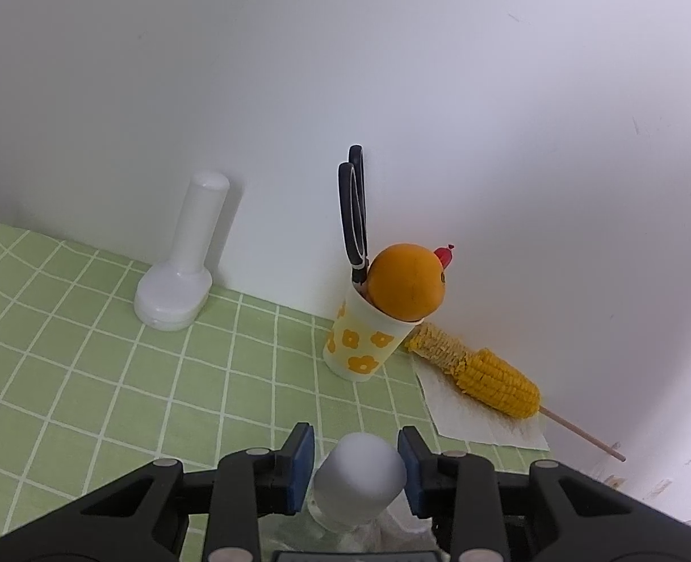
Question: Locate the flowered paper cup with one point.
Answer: (361, 343)

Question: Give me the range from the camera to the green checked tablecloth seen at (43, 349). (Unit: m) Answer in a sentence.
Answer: From the lens, the green checked tablecloth seen at (43, 349) is about 0.244 m away.

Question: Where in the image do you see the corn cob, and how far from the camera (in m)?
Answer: (480, 378), 0.420 m

